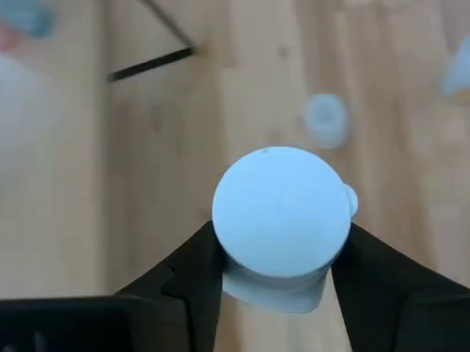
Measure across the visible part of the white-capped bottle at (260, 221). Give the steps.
Physical size ≈ 3.6 cm
Opposite edges: (212, 206), (342, 248)
Size in the image = √((342 - 212)² + (248 - 206)²) = 137 px
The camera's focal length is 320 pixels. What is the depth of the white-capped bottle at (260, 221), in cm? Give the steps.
Depth = focal length × physical size / size in the image = 320 × 3.6 / 137 = 8.4 cm
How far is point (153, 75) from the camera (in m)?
0.38
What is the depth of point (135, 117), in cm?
37.6
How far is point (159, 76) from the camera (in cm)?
37.3
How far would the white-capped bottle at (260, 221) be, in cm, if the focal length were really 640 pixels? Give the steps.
Depth = focal length × physical size / size in the image = 640 × 3.6 / 137 = 16.8 cm
